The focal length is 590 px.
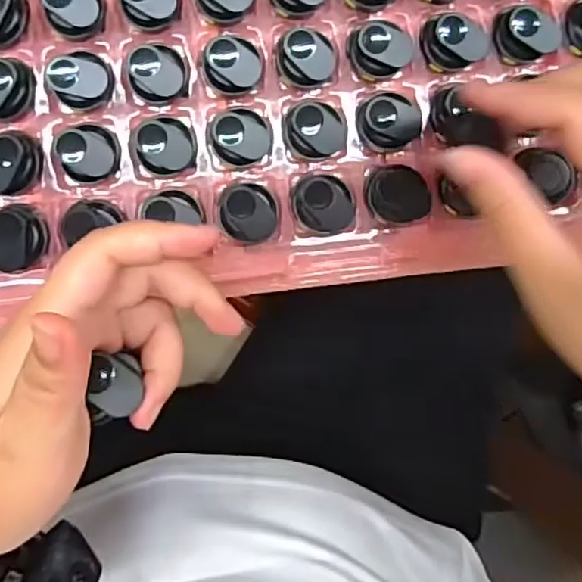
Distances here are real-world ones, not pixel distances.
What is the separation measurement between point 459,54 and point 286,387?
0.928 ft

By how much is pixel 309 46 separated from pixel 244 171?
6.9cm

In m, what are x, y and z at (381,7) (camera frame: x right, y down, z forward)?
(0.046, -0.146, 0.284)

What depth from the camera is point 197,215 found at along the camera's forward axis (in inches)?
11.01

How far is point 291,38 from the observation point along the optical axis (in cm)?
26.6

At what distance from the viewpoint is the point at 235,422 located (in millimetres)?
467

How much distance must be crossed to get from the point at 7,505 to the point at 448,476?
319 mm

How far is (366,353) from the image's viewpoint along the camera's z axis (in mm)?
469

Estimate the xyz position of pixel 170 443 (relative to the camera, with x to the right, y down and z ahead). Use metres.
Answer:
(-0.089, 0.103, 0.455)

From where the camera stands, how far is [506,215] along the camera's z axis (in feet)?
0.720

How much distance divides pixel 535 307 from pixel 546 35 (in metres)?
0.145

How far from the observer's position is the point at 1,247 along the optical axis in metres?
0.264

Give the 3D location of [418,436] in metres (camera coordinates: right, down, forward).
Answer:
(0.086, 0.094, 0.456)

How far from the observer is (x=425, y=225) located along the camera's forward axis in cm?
29.9

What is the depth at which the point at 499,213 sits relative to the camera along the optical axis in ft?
0.723

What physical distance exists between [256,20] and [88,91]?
91mm

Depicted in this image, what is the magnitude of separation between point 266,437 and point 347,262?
206 millimetres

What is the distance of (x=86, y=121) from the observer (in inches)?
10.79
